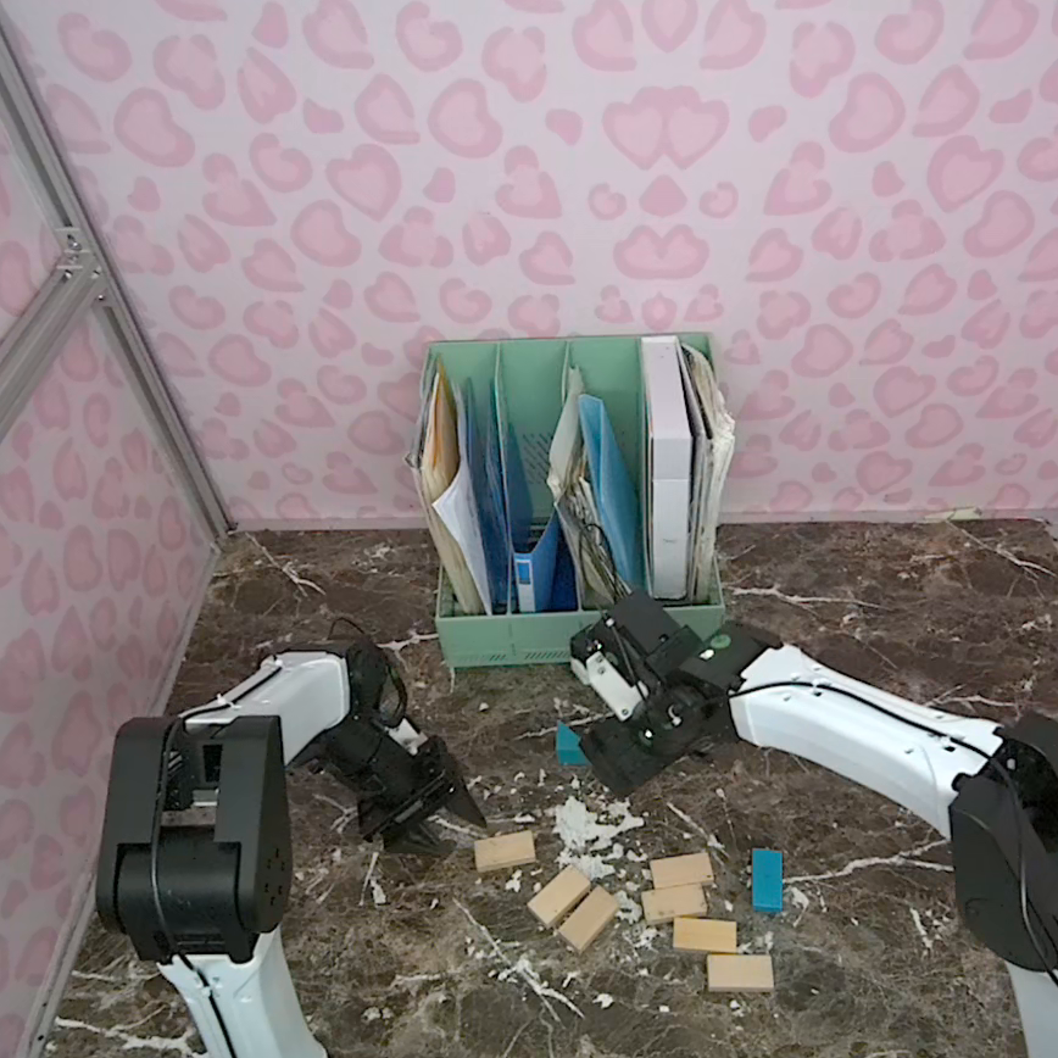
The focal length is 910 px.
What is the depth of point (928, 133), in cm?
89.6
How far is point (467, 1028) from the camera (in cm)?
83.1
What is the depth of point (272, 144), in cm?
89.6
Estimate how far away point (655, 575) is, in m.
1.088
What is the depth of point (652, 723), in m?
0.770
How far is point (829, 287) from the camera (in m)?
1.019
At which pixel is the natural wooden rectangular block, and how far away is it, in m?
(504, 851), 0.928 m
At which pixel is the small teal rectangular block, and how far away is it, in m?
(769, 866), 0.922 m
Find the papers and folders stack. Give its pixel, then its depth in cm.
(653, 524), 105.4 cm
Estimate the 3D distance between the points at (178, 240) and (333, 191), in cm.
17.8
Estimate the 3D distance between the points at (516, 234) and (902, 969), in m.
0.835
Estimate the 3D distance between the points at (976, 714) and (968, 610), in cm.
15.8
